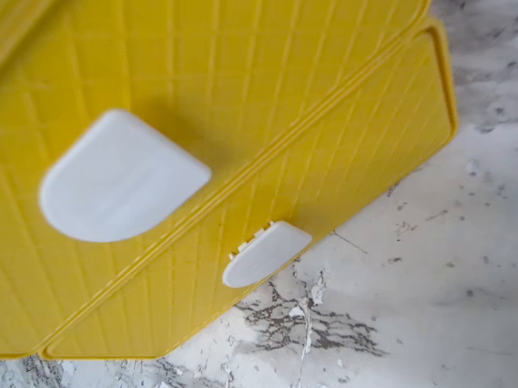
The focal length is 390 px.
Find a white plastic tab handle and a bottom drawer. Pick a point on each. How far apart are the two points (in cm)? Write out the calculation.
White plastic tab handle: pixel (126, 177), depth ≈ 9.4 cm
Bottom drawer: pixel (394, 121), depth ≈ 14.2 cm
Gap in the image plane ≈ 8.3 cm
Depth gap = 14.2 - 9.4 = 4.8 cm
Straight-line distance = √(gap in the image plane² + depth gap²) = √(8.3² + 4.8²) = 9.6 cm
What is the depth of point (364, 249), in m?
0.182
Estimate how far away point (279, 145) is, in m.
0.123
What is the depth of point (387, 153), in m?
0.156
